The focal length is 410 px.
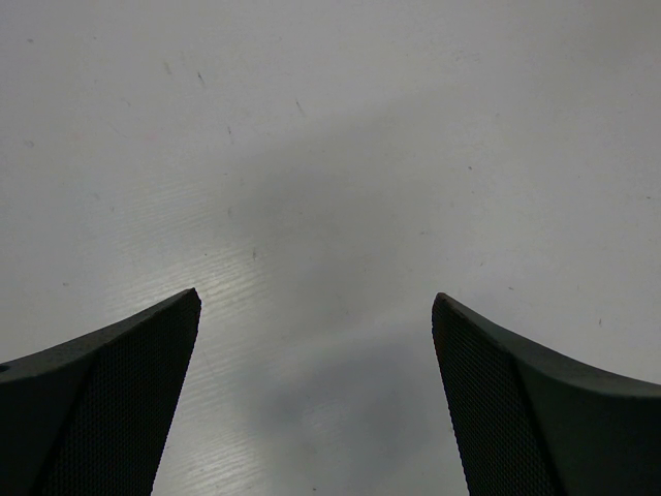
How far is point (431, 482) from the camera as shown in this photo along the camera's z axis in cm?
31.2

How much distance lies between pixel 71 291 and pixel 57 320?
0.075 ft

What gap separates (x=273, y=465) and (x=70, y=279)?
0.675ft

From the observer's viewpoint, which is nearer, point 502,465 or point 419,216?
point 502,465

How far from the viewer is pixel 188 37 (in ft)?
1.143

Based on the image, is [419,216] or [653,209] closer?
[419,216]

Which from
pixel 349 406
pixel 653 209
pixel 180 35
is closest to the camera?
pixel 349 406

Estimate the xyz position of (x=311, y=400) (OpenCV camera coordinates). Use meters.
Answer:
(-0.013, 0.115, 0.310)

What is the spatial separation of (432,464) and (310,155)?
268 millimetres

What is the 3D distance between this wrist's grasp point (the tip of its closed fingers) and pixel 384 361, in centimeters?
19.4

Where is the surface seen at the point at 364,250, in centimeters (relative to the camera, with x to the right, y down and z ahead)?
(2.9, 0.0, 33.7)

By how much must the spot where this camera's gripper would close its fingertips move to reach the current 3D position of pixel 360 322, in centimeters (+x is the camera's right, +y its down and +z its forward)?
(3.2, 4.0, 17.6)

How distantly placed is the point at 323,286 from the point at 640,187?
1.064 feet

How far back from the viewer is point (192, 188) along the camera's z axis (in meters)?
0.326

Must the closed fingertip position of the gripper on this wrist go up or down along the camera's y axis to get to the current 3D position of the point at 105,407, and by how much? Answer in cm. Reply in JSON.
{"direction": "down", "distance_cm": 1.7}

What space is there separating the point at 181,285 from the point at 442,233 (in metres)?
0.219

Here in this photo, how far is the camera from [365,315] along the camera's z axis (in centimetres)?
32.7

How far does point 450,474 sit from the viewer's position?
12.40 inches

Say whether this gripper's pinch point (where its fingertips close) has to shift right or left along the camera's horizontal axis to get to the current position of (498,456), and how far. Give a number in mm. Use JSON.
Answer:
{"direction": "right", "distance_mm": 44}

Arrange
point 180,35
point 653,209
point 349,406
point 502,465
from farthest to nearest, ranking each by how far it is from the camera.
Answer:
1. point 653,209
2. point 180,35
3. point 349,406
4. point 502,465

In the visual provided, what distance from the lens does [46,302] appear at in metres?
0.296

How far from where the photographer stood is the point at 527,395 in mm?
77

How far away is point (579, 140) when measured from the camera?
38.6 cm

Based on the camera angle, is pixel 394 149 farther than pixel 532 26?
No

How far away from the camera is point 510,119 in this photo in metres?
0.379

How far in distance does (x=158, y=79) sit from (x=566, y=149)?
376 mm

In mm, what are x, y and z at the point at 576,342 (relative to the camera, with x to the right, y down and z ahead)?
(216, 80, 349)
